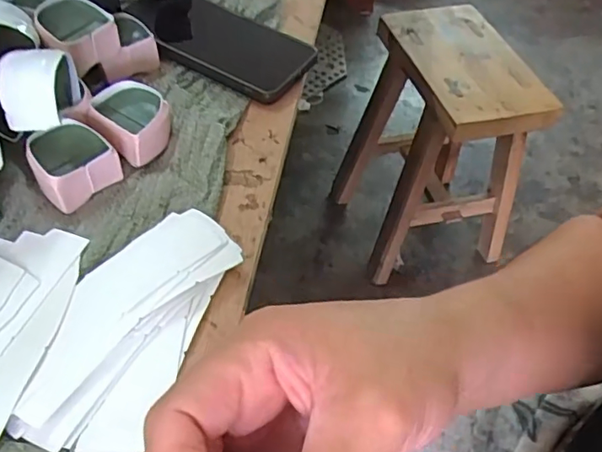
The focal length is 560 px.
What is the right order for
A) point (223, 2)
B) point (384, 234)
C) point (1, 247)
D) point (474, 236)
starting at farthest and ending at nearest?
point (474, 236)
point (384, 234)
point (223, 2)
point (1, 247)

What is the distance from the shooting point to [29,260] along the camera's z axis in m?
0.317

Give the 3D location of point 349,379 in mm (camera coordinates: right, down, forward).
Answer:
(15, 48, 174)

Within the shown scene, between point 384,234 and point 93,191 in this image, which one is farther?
point 384,234

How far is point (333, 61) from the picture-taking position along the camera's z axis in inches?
66.13

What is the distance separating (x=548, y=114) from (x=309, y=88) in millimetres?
812

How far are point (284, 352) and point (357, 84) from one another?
1.552m

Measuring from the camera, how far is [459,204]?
1090 millimetres

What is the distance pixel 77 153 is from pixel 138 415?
174 millimetres

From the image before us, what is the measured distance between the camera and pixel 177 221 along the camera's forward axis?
336 millimetres

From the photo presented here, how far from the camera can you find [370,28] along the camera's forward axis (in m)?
1.813

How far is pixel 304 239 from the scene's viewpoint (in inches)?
49.26

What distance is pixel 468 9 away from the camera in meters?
1.053

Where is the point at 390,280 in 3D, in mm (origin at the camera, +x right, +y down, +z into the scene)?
(189, 115, 1177)

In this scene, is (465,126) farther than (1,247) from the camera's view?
Yes

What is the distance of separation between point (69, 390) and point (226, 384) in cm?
13.4

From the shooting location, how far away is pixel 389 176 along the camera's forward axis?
1.336 m

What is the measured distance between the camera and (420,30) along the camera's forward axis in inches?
39.68

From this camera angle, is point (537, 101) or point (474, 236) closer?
point (537, 101)

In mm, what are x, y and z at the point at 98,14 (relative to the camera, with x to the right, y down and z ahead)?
(-144, -150, 397)

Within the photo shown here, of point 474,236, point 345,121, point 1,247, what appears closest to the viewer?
point 1,247

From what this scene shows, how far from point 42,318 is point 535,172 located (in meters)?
1.353
